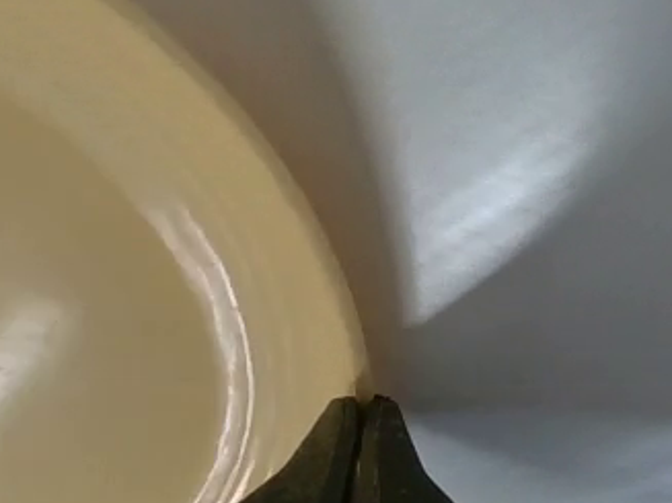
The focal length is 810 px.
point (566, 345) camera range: 127 millimetres
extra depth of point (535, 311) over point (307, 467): 24 millimetres
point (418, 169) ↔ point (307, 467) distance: 51 millimetres
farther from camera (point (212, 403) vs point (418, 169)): Point (212, 403)
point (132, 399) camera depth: 157 millimetres
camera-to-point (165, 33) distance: 141 millimetres
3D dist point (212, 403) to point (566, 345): 68 millimetres
